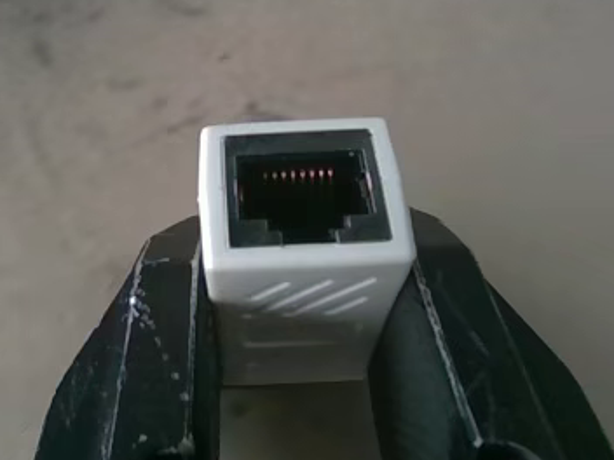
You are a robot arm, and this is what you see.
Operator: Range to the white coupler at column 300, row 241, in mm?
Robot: 78 millimetres.
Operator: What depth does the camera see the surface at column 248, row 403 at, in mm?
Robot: 91 millimetres.
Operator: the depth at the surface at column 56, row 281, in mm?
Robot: 100 millimetres.
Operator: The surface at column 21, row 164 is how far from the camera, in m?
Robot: 0.111 metres.
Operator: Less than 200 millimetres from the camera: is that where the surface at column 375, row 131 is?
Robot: Yes.
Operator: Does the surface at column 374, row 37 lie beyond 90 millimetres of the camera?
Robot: Yes.
